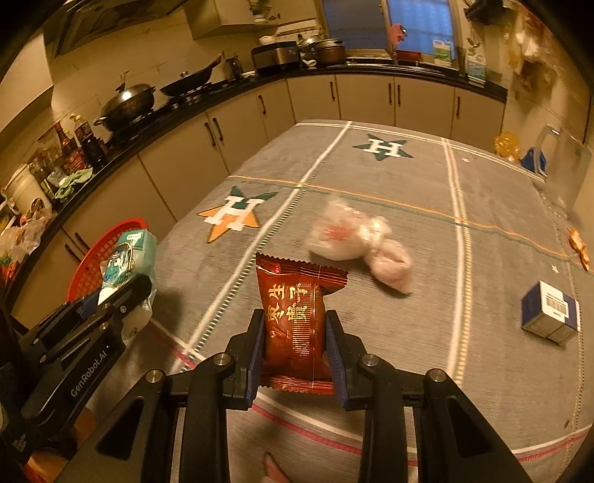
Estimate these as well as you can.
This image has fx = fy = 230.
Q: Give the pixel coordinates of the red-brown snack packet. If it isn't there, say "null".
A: <297, 312>
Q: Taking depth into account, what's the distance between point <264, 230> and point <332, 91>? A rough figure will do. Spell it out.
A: one hundred forty centimetres
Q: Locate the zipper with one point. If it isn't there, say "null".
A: null
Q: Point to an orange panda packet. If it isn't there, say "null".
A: null
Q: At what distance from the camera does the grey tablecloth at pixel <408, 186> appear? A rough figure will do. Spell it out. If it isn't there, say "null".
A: twenty-six centimetres
